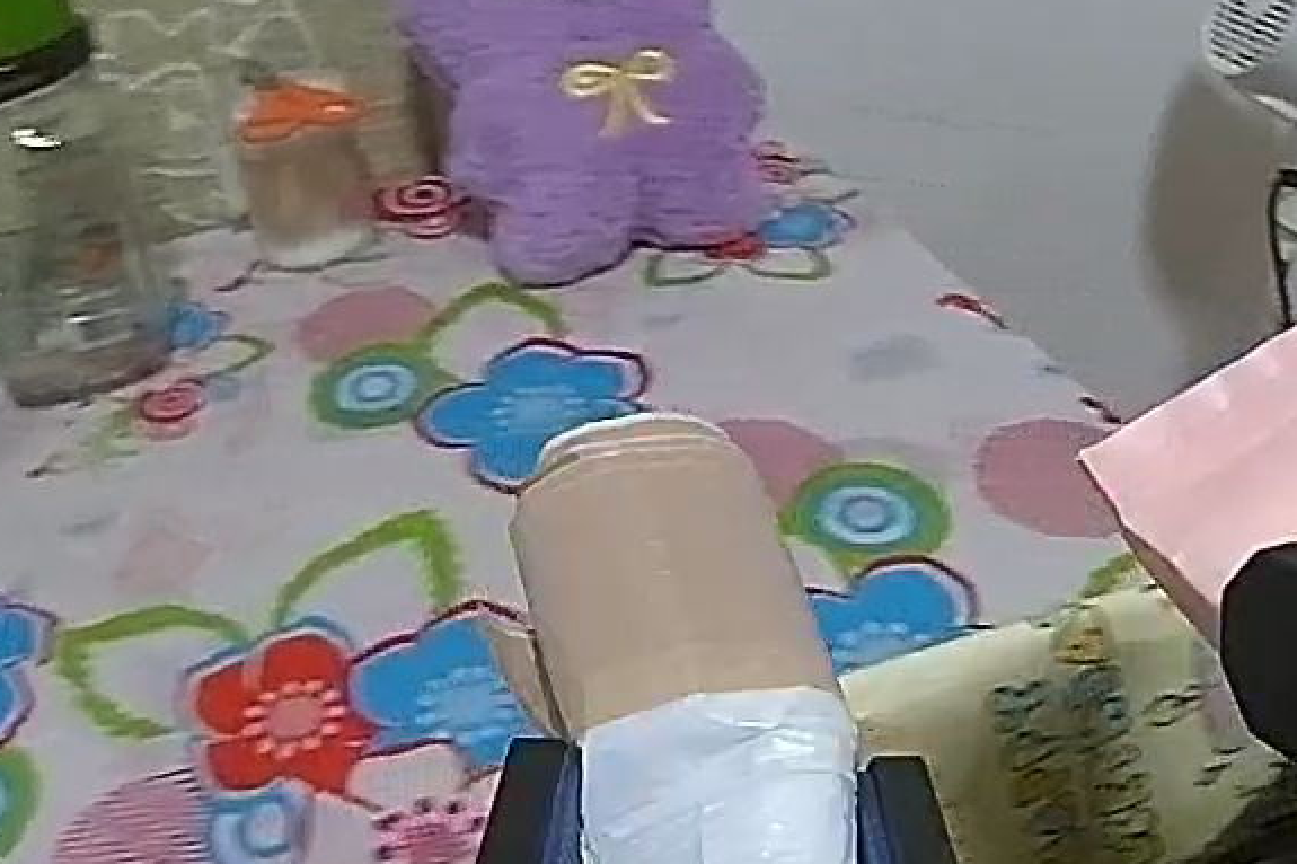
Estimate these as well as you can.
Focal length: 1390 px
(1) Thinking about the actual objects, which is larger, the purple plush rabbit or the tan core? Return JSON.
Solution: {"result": "purple plush rabbit"}
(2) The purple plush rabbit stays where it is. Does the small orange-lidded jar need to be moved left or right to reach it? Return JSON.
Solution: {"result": "right"}
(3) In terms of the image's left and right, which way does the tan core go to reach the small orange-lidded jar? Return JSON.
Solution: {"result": "left"}
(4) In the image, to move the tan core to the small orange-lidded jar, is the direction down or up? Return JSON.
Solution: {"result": "up"}
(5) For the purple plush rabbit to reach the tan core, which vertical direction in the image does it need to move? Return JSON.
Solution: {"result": "down"}
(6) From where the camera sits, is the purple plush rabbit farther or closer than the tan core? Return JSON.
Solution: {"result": "farther"}
